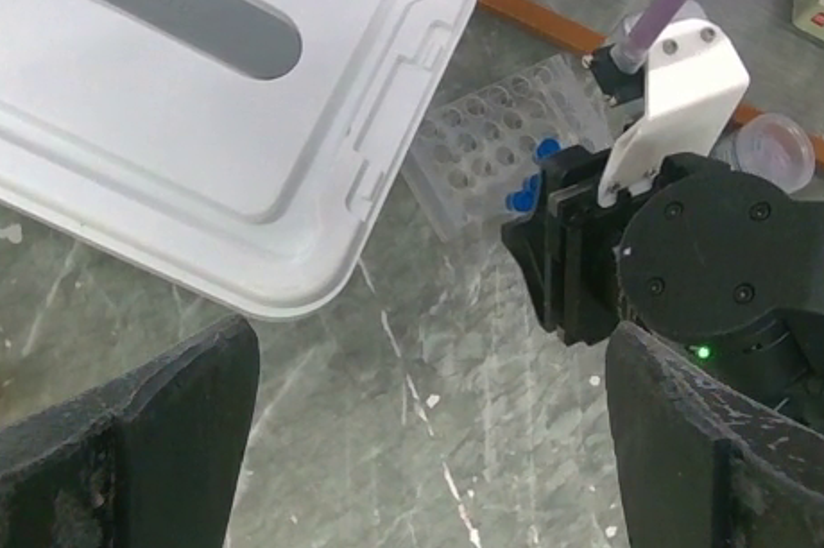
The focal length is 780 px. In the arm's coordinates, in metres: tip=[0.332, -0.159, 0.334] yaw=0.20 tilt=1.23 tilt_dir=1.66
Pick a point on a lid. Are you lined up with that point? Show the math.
Lid: at (92, 2)
Where the gripper would land if lowered straight down: (279, 444)
Gap right in the image ~ -0.105 m
Gap up in the image ~ 0.164 m
Image right, in the arm's axes = (cos(yaw), sin(yaw)) = (cos(0.20), sin(0.20)) = (0.980, 0.199)
Image up, in the arm's axes = (-sin(yaw), cos(yaw)) = (-0.199, 0.980)
Move = gap right * image right + gap up * image up = -0.105 * (0.980, 0.199) + 0.164 * (-0.199, 0.980) = (-0.136, 0.140) m
New position = tip + move = (0.332, -0.159) + (-0.136, 0.140) = (0.196, -0.019) m
Length of the move = sqrt((-0.136)**2 + 0.140**2) = 0.195 m
Lined up (within 0.02 m)? 0.195 >= 0.02, so no
